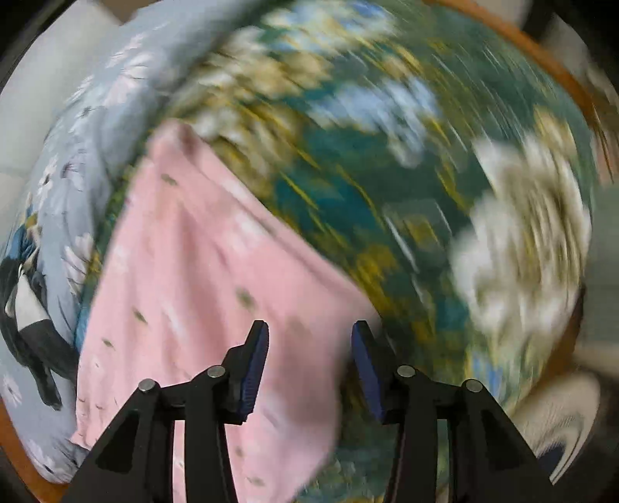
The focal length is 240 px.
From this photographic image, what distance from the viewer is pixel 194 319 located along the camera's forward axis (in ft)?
0.716

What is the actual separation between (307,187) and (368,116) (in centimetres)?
9.8

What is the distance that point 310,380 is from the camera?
0.644ft

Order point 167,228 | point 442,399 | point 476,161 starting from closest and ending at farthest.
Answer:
point 442,399 → point 476,161 → point 167,228

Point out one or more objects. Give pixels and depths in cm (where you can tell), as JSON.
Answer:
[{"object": "green floral blanket", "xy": [348, 200], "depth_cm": 19.9}, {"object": "grey quilt", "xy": [96, 116]}, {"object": "garment", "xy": [185, 279], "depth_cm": 22.1}]

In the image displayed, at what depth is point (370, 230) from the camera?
0.195 meters

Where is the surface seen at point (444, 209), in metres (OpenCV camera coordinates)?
(0.120, -0.050, 0.182)

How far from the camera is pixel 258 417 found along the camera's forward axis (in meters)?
0.199

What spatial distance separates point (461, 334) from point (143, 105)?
1.546 feet

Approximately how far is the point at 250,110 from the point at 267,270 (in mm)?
183

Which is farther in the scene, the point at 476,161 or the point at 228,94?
the point at 228,94

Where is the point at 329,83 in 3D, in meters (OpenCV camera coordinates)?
(0.023, -0.200, 0.206)

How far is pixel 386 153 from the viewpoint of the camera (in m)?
0.194

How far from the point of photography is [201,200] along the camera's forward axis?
0.224 meters

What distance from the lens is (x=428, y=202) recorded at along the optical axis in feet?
0.608

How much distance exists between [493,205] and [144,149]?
1.434 feet

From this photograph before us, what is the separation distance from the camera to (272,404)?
19.9cm
